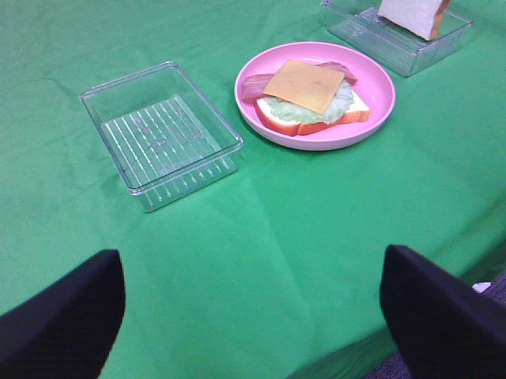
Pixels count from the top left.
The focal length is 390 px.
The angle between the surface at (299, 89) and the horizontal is 4 deg.
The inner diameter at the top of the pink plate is 20 centimetres.
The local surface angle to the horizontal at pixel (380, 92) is 48 deg.
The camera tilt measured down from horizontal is 52 deg.
